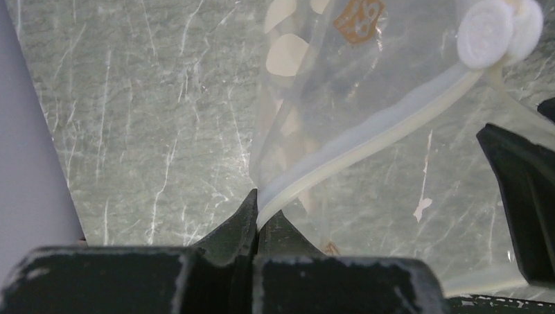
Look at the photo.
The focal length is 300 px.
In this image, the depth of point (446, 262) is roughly 14.7 inches.
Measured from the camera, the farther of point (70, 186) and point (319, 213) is point (70, 186).
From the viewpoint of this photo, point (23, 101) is 16.0 inches away.
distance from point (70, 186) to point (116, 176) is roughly 3.6 inches
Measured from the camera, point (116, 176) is 16.9 inches away.
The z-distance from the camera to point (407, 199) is 13.9 inches.
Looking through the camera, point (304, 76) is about 12.8 inches away.
